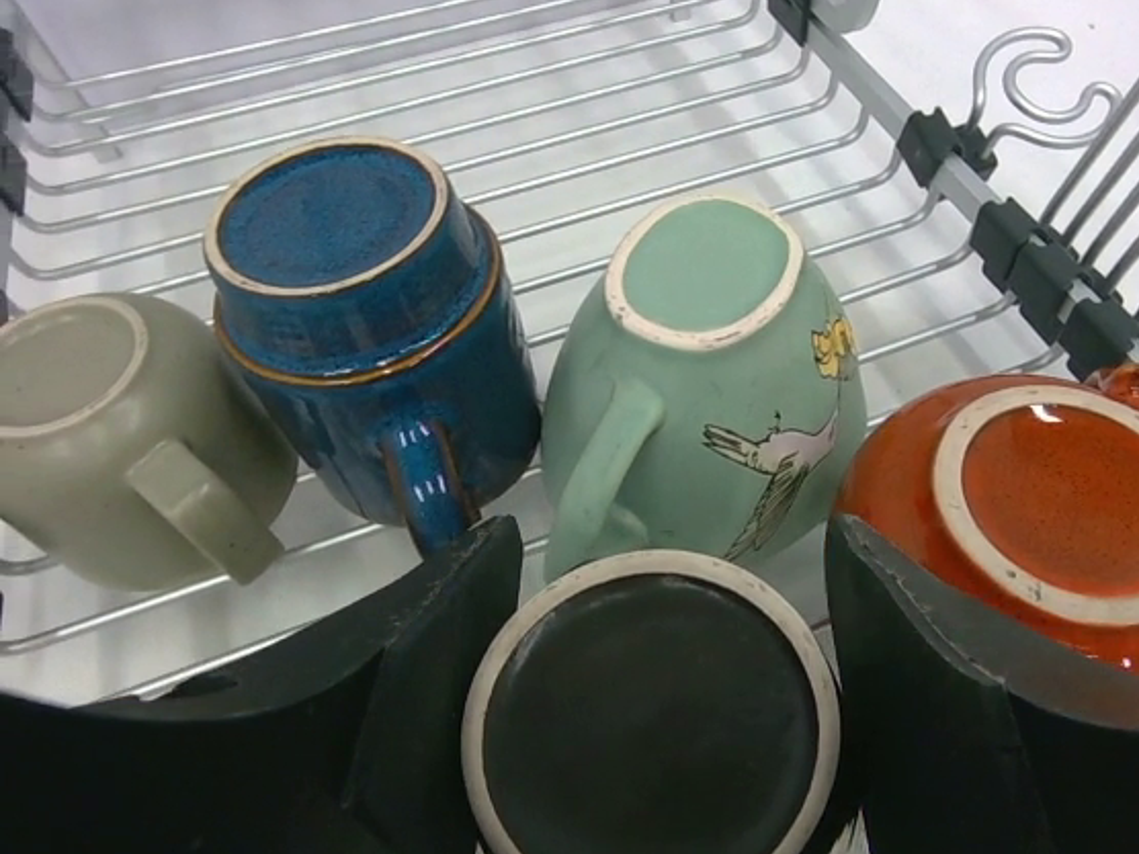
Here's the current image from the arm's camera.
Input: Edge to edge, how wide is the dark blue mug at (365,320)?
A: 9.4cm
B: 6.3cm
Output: B
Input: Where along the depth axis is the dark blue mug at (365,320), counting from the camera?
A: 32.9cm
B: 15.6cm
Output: B
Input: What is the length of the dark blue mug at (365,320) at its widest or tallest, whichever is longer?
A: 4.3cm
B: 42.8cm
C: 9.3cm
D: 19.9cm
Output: C
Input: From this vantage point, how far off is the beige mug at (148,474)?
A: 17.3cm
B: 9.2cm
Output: A
